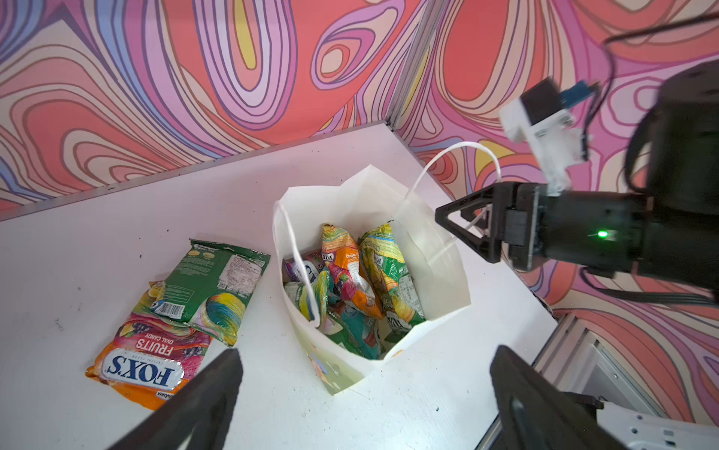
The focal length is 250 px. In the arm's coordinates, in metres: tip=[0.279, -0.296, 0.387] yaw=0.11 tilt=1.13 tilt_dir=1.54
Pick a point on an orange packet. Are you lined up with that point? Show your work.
Orange packet: pixel (148, 362)
Spot straight below the gripper: (292, 410)
Error right in the picture ≈ -0.203 m
Error up in the picture ≈ 0.049 m
Picture right, in the arm's axes = (cos(yaw), sin(yaw)) = (cos(0.11), sin(0.11)) = (0.994, 0.110)
Picture up, in the arm's axes = (-sin(yaw), cos(yaw)) = (-0.110, 0.994)
Move = error right · picture right + error up · picture up = -0.203 · (0.994, 0.110) + 0.049 · (-0.110, 0.994) = (-0.207, 0.026) m
Goal = tip + move = (0.279, -0.296) + (-0.207, 0.026) = (0.072, -0.270) m
Distance to move = √((-0.207)² + 0.026²) = 0.209 m
Lined up (within 0.02 m)? 0.209 ≥ 0.02, so no
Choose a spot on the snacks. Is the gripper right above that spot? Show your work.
Snacks: pixel (350, 280)
Spot straight below the gripper: (292, 410)
Error right in the picture ≈ 0.045 m
Error up in the picture ≈ 0.127 m
Picture right, in the arm's axes = (cos(yaw), sin(yaw)) = (cos(0.11), sin(0.11)) = (0.994, 0.110)
Picture up, in the arm's axes = (-sin(yaw), cos(yaw)) = (-0.110, 0.994)
Move = error right · picture right + error up · picture up = 0.045 · (0.994, 0.110) + 0.127 · (-0.110, 0.994) = (0.031, 0.131) m
Goal = tip + move = (0.279, -0.296) + (0.031, 0.131) = (0.310, -0.165) m
Distance to move = √(0.031² + 0.131²) = 0.135 m
Lined up (within 0.02 m)? 0.135 ≥ 0.02, so no
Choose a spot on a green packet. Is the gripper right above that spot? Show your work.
Green packet: pixel (217, 280)
Spot straight below the gripper: (292, 410)
Error right in the picture ≈ -0.147 m
Error up in the picture ≈ 0.158 m
Picture right, in the arm's axes = (cos(yaw), sin(yaw)) = (cos(0.11), sin(0.11)) = (0.994, 0.110)
Picture up, in the arm's axes = (-sin(yaw), cos(yaw)) = (-0.110, 0.994)
Move = error right · picture right + error up · picture up = -0.147 · (0.994, 0.110) + 0.158 · (-0.110, 0.994) = (-0.163, 0.141) m
Goal = tip + move = (0.279, -0.296) + (-0.163, 0.141) = (0.116, -0.155) m
Distance to move = √((-0.163)² + 0.141²) = 0.216 m
Lined up (within 0.02 m)? 0.216 ≥ 0.02, so no
